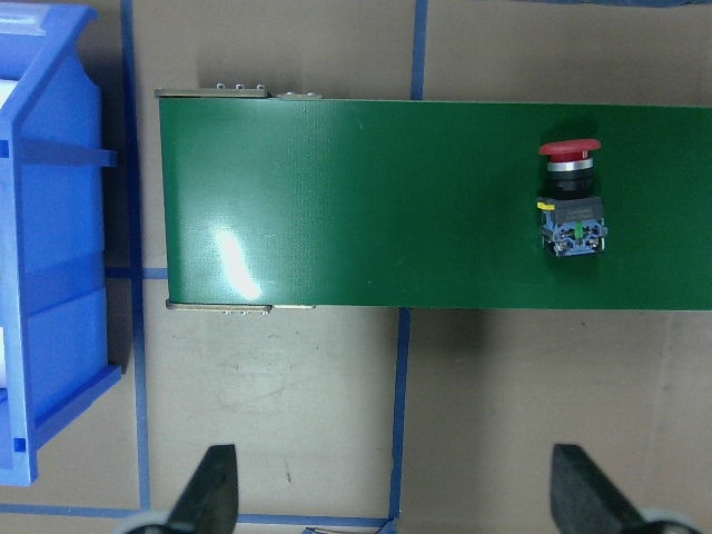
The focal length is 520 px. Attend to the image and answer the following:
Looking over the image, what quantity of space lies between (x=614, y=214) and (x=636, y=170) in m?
0.03

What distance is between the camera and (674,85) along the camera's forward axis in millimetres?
429

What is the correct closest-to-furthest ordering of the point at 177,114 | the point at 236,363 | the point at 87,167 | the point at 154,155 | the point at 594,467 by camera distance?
the point at 594,467 → the point at 177,114 → the point at 87,167 → the point at 154,155 → the point at 236,363

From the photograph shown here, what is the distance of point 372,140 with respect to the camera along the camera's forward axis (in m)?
0.37

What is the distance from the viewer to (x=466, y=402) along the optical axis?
47.7 centimetres

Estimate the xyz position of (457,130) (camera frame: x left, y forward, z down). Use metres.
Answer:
(-0.070, 0.367, -0.099)

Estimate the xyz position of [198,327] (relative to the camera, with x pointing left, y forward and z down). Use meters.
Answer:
(0.145, 0.465, 0.053)

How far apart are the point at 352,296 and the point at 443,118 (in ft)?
0.47

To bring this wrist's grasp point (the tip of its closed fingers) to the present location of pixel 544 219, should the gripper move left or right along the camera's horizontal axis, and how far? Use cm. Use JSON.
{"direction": "right", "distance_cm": 12.1}

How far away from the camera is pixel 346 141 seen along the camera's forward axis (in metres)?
0.37

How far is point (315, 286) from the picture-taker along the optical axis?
386mm

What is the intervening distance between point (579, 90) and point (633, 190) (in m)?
0.11

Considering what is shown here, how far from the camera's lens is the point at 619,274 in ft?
1.26

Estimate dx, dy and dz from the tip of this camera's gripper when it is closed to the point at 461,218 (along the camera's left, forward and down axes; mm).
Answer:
(-62, 218, -95)

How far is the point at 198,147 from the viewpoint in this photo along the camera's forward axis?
37.0 cm

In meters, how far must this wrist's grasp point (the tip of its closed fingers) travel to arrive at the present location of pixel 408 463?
0.35

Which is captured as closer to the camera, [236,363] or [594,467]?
[594,467]

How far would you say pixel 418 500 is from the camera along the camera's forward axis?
494mm

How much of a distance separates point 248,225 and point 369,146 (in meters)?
0.11

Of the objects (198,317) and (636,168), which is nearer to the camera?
(636,168)

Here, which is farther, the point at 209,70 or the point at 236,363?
the point at 236,363

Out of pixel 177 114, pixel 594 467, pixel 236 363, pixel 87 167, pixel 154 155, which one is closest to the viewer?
pixel 594 467

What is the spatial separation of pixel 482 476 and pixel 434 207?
0.28m

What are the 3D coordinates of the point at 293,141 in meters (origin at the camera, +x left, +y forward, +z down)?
(0.047, 0.369, -0.091)

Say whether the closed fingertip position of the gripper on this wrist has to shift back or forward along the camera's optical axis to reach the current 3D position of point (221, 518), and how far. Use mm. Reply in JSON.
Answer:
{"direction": "back", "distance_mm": 30}

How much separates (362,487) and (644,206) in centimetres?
34.7

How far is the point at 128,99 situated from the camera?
0.43 metres
